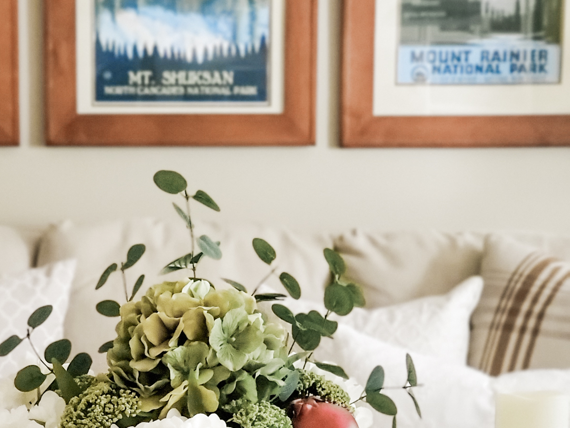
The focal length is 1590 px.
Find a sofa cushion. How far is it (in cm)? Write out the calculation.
Pixel: (160, 255)
Edges: (37, 263), (328, 243)
Apparent size = √((328 - 37)² + (263 - 243)²) = 292 px
Real size ≈ 57.7 cm
Distance from the camera = focal length · real size / apparent size = 1590 · 57.7 / 292 = 314.2 cm
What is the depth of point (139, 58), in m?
3.410
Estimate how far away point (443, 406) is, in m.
2.693
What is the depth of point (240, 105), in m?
3.427
